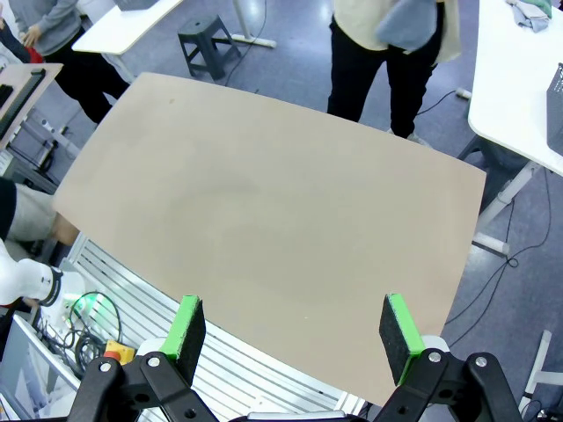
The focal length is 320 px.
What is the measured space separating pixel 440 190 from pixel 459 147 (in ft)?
4.181

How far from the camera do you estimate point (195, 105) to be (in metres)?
0.917

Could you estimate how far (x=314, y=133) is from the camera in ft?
2.631

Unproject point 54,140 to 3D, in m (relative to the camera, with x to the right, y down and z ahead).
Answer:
(-2.149, -0.725, 2.377)

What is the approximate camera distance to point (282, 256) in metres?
0.695

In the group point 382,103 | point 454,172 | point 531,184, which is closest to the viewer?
point 454,172

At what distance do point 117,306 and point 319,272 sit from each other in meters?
0.638

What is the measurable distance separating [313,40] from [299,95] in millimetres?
629

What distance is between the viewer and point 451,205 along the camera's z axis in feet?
2.203

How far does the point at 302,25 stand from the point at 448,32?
5.900 ft

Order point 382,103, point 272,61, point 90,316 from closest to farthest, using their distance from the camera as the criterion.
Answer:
1. point 90,316
2. point 382,103
3. point 272,61

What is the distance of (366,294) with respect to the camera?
2.076 ft

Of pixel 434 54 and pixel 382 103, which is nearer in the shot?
pixel 434 54

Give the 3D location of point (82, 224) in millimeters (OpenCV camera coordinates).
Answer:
(-606, 21, 829)

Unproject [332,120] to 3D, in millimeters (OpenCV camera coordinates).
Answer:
(130, -255, 810)

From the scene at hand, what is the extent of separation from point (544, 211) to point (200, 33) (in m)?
2.464

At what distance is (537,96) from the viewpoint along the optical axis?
74.5 centimetres

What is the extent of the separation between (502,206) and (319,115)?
0.853 metres

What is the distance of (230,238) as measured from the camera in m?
0.731

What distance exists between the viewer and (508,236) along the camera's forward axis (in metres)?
1.421

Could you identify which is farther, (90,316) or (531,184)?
(531,184)

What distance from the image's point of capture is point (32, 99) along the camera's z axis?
1225 mm

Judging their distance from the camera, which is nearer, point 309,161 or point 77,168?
point 309,161
